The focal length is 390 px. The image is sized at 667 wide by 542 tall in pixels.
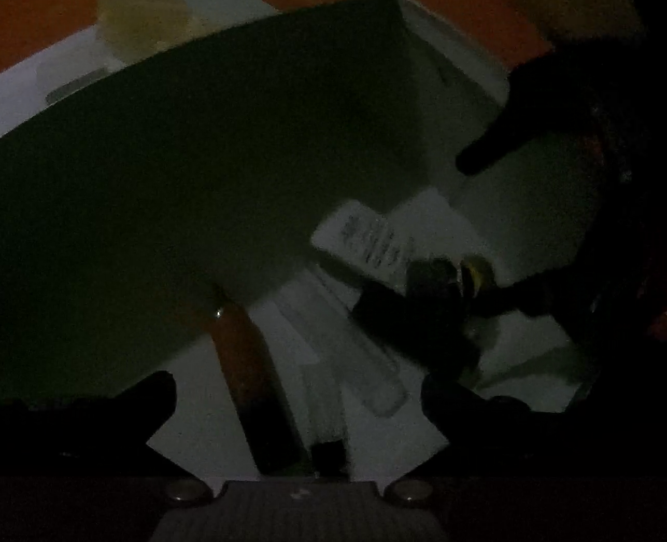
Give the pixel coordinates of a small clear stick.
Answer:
(324, 407)

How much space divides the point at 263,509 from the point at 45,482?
43mm

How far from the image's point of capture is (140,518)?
0.154 feet

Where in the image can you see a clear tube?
(355,366)

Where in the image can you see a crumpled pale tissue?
(143, 18)

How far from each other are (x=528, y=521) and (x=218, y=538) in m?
0.050

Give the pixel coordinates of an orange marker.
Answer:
(246,360)

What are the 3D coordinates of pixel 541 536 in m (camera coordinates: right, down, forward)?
(0.034, 0.040, 0.043)

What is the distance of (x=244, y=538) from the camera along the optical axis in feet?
0.152

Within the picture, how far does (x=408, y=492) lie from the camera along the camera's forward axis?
0.186 feet

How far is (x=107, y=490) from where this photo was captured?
0.051 meters

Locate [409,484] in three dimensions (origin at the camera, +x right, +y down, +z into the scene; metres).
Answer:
(0.014, 0.037, 0.059)

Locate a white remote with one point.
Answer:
[366,241]

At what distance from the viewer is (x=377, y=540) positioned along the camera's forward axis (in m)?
0.047

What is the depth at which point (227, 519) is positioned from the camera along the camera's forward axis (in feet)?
0.165

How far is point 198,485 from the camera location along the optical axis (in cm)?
5.7

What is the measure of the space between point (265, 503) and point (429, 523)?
2.7 centimetres

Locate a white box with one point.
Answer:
(458,85)

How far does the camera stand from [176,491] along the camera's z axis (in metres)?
0.054
